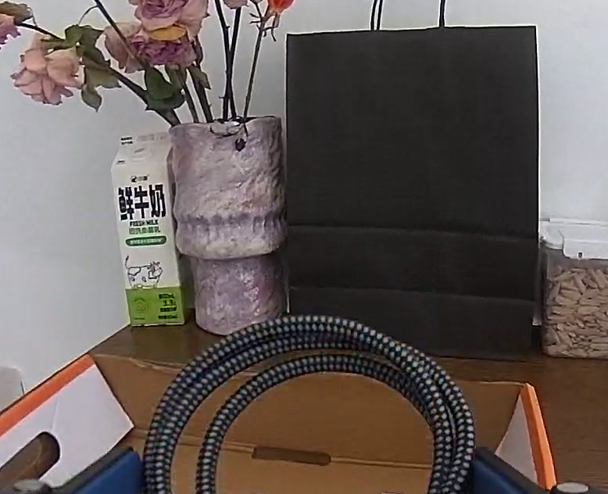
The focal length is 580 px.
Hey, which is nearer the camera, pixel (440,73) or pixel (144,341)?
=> pixel (440,73)
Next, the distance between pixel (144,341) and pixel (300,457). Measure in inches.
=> 12.6 inches
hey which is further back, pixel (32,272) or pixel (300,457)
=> pixel (32,272)
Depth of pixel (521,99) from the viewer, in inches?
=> 19.7 inches
